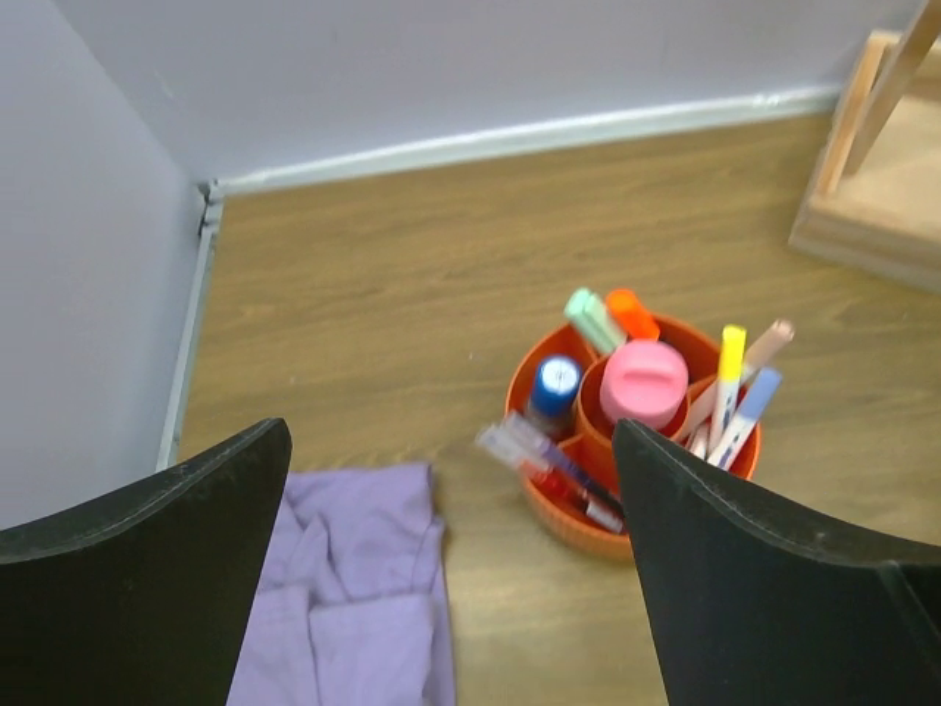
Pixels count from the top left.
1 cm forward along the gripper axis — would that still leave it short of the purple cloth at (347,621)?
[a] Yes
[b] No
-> a
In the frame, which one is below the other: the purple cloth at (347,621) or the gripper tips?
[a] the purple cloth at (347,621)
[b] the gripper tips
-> a
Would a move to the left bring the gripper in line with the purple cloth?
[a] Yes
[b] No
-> a
